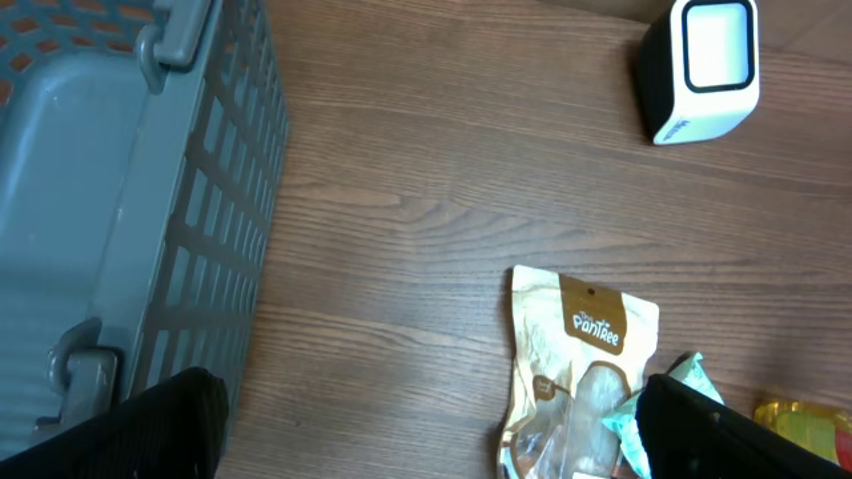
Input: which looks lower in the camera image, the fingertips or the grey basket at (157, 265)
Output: The fingertips.
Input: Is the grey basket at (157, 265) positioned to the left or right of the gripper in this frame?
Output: Left.
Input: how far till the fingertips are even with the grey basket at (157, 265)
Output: Approximately 0.059 meters.
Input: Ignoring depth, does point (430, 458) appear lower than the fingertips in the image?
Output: Yes.
